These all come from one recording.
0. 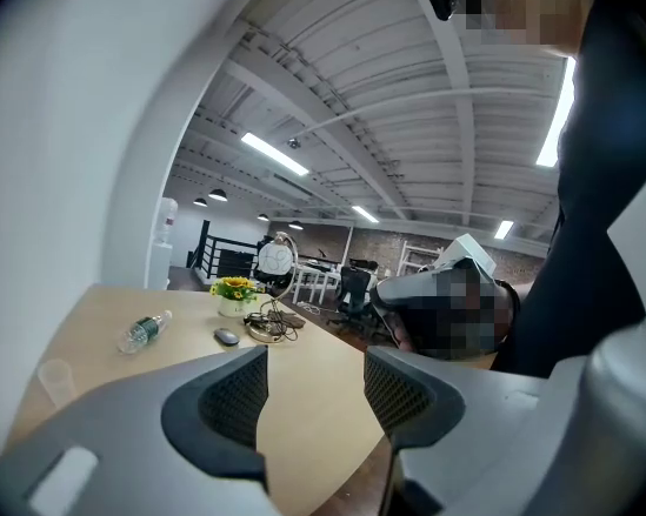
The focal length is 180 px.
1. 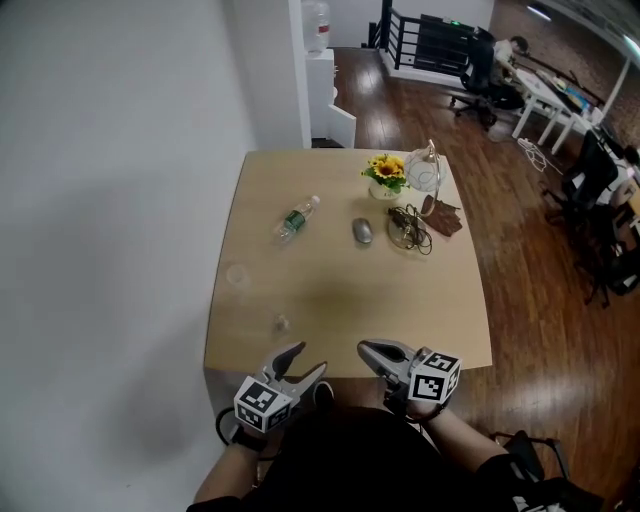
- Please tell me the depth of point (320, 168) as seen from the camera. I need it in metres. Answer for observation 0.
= 3.67
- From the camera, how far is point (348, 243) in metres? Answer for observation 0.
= 5.09
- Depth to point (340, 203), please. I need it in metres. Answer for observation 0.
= 5.08
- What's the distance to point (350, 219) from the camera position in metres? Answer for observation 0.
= 5.21
